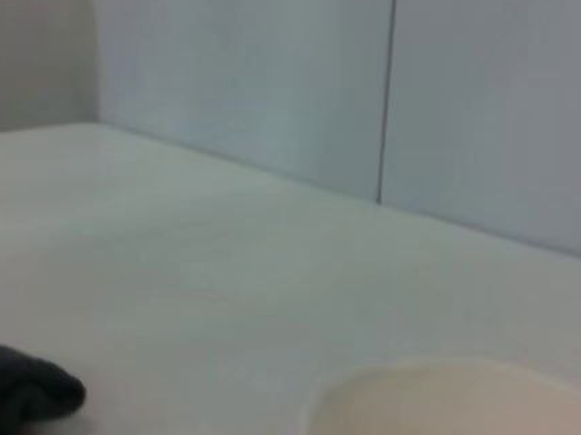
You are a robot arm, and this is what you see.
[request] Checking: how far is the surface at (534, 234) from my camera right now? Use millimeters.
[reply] The depth of the surface at (534, 234) is 542 millimeters.
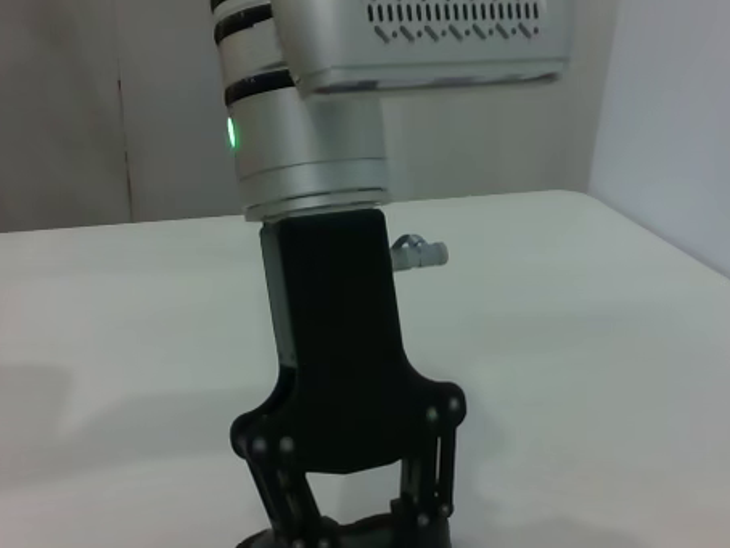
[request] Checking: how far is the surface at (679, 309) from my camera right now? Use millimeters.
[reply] The depth of the surface at (679, 309) is 678 millimeters.
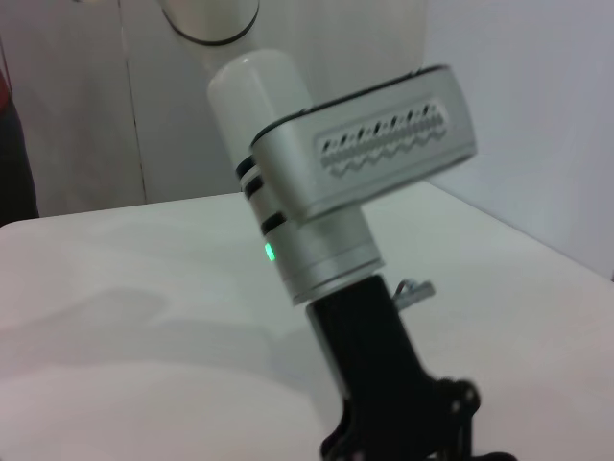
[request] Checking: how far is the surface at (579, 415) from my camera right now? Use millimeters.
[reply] The depth of the surface at (579, 415) is 435 millimeters.
